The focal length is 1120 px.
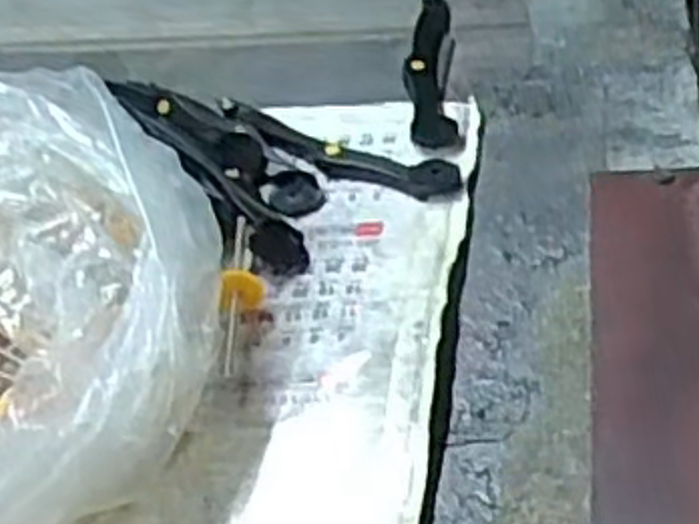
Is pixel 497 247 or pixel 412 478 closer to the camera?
pixel 412 478

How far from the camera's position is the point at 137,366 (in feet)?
1.01

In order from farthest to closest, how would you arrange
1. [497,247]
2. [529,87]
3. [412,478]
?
[529,87] → [497,247] → [412,478]

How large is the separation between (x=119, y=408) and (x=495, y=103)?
0.666 ft

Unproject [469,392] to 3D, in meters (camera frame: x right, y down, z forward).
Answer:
(0.035, 0.039, 0.333)

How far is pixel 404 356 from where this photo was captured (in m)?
0.34

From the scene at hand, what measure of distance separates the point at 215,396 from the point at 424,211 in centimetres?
9.7

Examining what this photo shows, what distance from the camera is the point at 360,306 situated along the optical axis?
36.5 cm

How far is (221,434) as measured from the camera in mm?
338

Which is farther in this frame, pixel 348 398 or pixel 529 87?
pixel 529 87

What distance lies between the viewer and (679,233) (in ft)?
1.19

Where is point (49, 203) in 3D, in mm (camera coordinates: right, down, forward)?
(-85, -16, 358)

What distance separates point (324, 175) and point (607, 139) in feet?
0.34

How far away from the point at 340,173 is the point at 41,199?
0.10m

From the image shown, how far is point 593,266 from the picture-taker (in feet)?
1.18

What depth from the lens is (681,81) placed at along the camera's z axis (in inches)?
16.82

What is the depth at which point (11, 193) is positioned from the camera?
364 mm

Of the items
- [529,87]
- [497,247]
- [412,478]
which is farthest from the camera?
[529,87]

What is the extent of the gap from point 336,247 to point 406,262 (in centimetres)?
2.7

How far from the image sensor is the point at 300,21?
19.95 inches

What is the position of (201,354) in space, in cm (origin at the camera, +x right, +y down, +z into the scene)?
(-4.0, 2.6, 32.8)
